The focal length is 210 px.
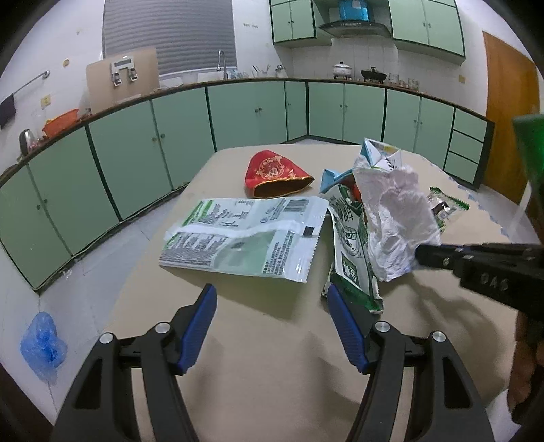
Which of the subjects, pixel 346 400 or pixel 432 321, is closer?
pixel 346 400

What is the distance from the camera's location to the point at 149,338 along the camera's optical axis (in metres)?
0.063

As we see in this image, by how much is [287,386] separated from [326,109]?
247.3 centimetres

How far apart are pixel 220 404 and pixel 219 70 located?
6.793 feet

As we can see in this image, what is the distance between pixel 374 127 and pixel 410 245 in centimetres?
217.1

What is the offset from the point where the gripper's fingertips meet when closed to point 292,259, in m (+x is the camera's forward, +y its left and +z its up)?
(0.012, -0.015, 0.015)

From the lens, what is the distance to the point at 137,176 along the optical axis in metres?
1.092

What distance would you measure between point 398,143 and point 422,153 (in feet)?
0.886

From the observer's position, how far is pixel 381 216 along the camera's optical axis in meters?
0.151

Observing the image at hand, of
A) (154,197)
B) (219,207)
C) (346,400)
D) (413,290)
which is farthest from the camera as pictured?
(154,197)

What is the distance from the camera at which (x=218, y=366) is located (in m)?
0.120

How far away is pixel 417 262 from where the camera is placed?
0.145 m

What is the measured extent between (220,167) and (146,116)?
1050 millimetres

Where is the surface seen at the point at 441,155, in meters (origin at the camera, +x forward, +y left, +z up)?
(1.425, -1.646, 0.733)

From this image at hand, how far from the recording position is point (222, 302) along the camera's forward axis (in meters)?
0.163

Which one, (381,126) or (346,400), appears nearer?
(346,400)

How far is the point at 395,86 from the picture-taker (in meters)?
1.389

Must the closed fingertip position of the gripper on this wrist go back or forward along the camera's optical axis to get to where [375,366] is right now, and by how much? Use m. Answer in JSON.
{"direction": "back", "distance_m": 0.072}

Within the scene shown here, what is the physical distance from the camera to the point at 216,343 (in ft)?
0.439

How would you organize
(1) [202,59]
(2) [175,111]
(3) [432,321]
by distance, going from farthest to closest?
(1) [202,59]
(2) [175,111]
(3) [432,321]

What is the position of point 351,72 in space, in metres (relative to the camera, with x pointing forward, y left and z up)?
(1.882, -0.984, 1.965)

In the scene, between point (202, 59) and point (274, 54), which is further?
point (274, 54)

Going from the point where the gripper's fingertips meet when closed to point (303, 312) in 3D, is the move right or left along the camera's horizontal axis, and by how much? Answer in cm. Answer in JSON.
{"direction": "right", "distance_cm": 2.5}

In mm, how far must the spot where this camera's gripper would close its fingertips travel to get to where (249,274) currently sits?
25

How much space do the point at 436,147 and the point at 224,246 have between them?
220.6 centimetres

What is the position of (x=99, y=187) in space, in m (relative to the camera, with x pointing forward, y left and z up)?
(0.904, 1.026, 0.256)

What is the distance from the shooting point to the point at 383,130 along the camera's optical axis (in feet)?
5.659
